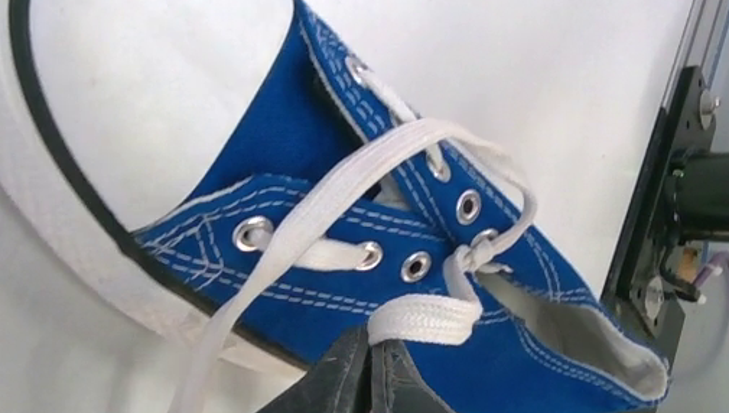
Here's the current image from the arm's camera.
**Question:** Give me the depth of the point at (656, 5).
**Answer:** 41 cm

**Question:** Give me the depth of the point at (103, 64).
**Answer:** 12 cm

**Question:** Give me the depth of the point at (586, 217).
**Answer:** 35 cm

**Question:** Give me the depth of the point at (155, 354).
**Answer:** 17 cm

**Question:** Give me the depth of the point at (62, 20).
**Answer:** 12 cm

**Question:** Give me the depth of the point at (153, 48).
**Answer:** 13 cm

